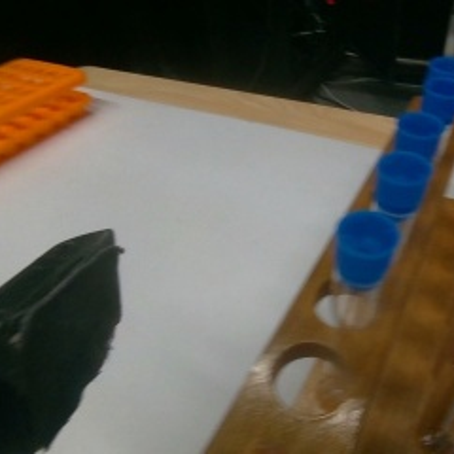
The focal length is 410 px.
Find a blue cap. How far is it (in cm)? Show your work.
Location: (367, 235)
Endpoints: (367, 212), (367, 288)
Apparent size = 288 - 212 = 76 px
True size: about 2.0 cm
Depth = focal length * true size / apparent size = 410 * 2.0 / 76 = 10.8 cm
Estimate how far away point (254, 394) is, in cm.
11.7
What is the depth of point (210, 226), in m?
0.307
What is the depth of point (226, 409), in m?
0.202
